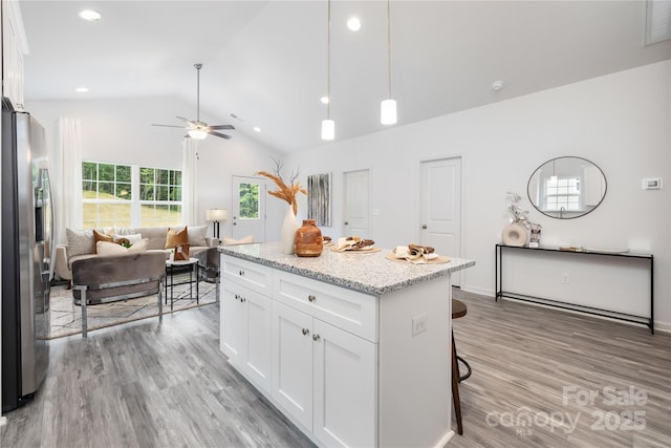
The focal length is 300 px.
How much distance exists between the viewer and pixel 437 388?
152 cm

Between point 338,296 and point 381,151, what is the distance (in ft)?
14.7

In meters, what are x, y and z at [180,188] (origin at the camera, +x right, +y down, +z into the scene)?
(-3.27, -0.75, 6.45)

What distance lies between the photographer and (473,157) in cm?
429

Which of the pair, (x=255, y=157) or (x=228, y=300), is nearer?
(x=228, y=300)

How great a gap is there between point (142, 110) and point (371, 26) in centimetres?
485

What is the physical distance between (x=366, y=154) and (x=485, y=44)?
9.09ft

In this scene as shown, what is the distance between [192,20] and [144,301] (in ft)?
11.2

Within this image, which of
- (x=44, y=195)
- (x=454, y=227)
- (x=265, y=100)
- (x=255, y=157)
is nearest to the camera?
(x=44, y=195)

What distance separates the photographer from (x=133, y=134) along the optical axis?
5.82 meters

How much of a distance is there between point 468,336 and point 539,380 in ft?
2.49

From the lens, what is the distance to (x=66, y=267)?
4.56 metres

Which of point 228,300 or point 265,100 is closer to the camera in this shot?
point 228,300

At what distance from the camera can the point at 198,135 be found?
14.8 feet

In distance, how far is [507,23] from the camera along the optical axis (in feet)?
9.60

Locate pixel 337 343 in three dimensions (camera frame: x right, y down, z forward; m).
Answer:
(0.01, 0.53, 1.34)

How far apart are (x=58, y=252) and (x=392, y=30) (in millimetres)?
5508

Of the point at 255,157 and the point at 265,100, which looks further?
the point at 255,157

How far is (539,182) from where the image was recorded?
146 inches

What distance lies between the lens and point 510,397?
1935 mm

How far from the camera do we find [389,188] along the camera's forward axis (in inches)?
211

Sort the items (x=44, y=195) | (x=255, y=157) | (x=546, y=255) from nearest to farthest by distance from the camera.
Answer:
(x=44, y=195) < (x=546, y=255) < (x=255, y=157)

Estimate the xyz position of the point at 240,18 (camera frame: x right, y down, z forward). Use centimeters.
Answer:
(-114, -247, 366)
